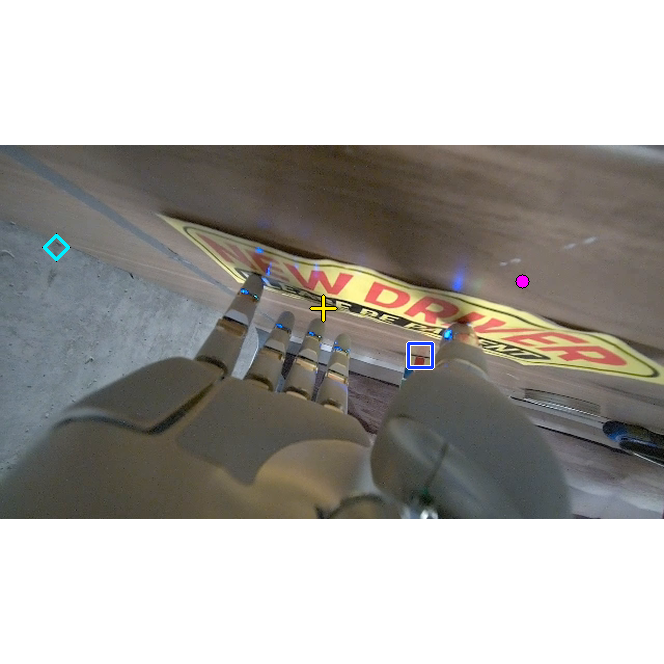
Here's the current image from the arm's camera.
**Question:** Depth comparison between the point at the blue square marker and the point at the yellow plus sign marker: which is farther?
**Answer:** point at the blue square marker

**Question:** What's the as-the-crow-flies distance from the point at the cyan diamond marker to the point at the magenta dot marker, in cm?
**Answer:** 47.7

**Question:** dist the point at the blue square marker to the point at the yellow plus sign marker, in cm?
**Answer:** 18.8

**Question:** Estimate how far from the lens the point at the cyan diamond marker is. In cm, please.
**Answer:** 29.5

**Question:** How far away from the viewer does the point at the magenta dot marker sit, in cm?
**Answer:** 8.5

